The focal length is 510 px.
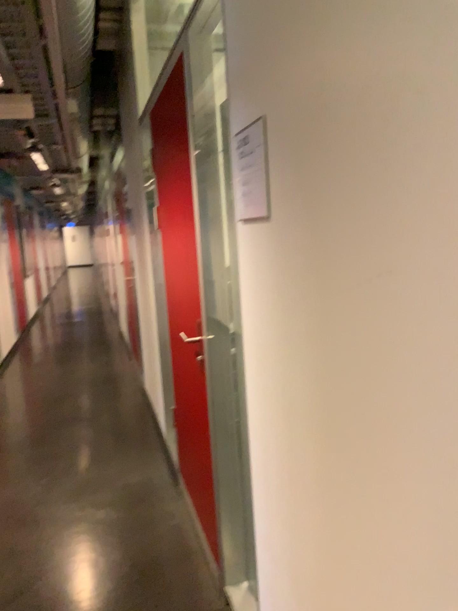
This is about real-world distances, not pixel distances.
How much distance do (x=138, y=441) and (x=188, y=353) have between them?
1691 mm

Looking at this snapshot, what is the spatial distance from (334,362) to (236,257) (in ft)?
2.89

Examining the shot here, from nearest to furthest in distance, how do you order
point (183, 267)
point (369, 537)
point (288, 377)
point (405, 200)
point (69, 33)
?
point (405, 200)
point (369, 537)
point (288, 377)
point (183, 267)
point (69, 33)

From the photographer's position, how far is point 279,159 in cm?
103

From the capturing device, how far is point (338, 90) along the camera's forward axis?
2.52 ft

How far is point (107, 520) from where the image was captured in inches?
105

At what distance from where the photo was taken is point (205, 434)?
2.11m

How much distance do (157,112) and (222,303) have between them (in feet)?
3.63

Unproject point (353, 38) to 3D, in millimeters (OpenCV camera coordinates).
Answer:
(176, -366, 718)

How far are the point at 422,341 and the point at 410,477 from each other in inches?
7.7

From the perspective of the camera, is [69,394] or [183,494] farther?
[69,394]

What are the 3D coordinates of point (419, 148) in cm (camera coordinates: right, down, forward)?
(23, -18, 60)

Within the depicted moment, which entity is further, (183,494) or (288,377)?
(183,494)

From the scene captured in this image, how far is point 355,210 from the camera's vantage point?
76 centimetres

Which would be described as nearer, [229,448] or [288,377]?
[288,377]

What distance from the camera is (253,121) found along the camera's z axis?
1.16 metres

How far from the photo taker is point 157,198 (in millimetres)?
2723

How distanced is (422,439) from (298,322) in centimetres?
41

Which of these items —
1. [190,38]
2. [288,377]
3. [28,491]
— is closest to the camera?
[288,377]

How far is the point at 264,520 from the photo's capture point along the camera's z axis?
1403 millimetres

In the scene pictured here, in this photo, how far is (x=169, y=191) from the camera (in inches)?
94.1

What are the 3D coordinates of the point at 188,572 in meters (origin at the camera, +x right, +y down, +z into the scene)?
(-0.17, 1.19, 2.22)

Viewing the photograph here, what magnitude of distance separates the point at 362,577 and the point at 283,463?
357 millimetres
